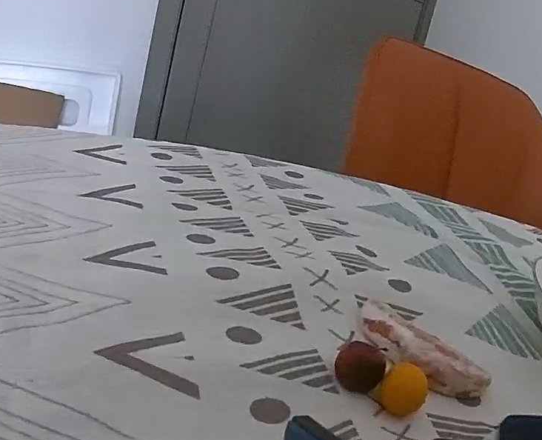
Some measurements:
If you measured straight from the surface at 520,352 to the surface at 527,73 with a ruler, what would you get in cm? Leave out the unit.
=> 122.8
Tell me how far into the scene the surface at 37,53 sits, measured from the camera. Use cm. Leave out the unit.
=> 148.7
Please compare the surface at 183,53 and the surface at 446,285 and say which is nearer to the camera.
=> surface at 446,285
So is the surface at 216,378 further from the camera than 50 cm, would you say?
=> no
